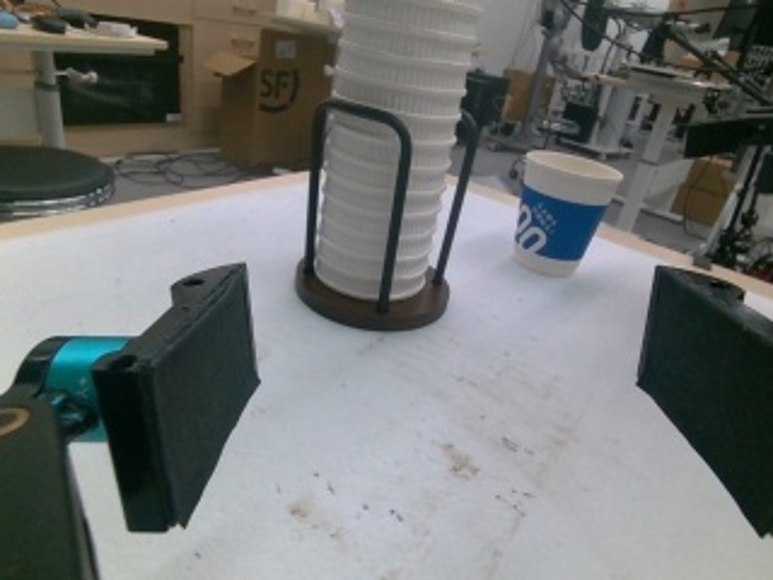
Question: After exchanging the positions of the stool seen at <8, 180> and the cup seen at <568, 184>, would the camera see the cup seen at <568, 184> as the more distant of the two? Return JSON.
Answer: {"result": "yes"}

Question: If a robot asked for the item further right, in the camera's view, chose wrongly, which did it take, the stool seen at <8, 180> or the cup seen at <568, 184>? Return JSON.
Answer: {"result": "the stool"}

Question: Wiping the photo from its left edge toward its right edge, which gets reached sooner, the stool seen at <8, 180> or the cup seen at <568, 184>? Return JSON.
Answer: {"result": "the stool"}

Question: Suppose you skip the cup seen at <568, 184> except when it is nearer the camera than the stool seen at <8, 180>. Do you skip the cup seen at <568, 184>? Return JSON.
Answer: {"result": "no"}

